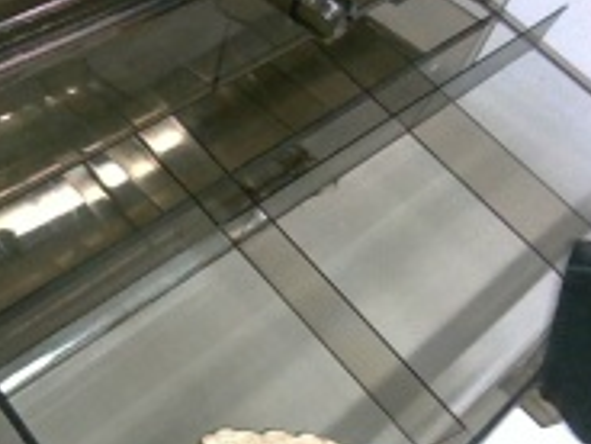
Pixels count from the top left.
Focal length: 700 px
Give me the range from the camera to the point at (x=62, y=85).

About 11.2 centimetres

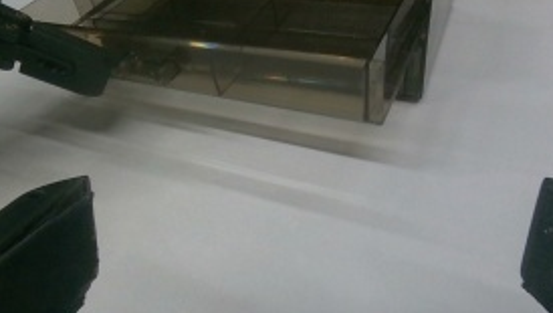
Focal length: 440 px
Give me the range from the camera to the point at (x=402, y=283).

About 16.3 centimetres

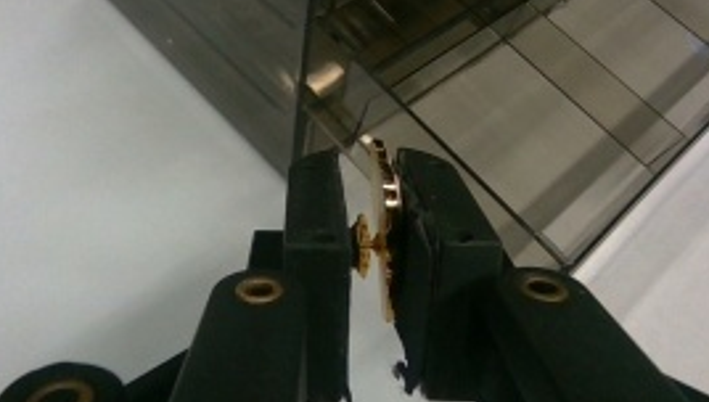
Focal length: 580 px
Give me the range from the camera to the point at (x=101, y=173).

About 19.1 centimetres

